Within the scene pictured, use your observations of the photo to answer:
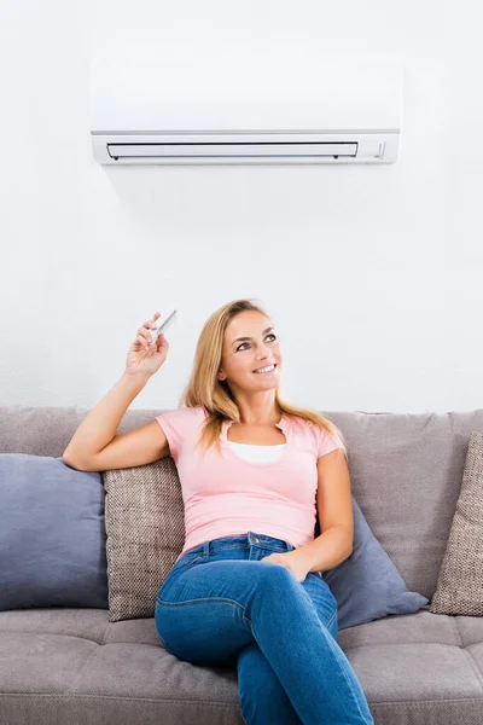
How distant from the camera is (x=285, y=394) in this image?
9.31 feet

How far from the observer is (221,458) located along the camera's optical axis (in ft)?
7.17

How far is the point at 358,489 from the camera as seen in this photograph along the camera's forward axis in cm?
232

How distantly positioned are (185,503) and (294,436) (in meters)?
0.32

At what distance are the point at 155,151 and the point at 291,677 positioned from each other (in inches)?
65.7

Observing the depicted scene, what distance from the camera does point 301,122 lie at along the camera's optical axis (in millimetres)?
2602

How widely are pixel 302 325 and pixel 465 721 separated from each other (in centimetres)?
141

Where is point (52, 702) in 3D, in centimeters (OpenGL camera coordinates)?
(-37, -66, -172)

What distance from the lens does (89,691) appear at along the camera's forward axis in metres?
1.72

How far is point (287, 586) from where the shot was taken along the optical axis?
1695 millimetres

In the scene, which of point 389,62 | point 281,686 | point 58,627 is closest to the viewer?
point 281,686

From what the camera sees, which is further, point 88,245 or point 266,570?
point 88,245

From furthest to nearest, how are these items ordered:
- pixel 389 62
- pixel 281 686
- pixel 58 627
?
pixel 389 62, pixel 58 627, pixel 281 686

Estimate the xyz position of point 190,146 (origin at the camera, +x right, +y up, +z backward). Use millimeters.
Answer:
(-155, 649, -2664)

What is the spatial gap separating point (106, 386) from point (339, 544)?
1.07 metres

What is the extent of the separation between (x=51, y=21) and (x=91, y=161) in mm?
459

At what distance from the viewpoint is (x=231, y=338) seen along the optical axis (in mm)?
2330

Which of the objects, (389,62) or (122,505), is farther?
(389,62)

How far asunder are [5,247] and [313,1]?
1245mm

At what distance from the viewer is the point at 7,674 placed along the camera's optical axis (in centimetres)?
176

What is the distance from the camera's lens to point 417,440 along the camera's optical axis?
235cm

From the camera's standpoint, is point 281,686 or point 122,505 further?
point 122,505

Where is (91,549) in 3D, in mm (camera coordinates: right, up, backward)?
(-373, -463, -2195)
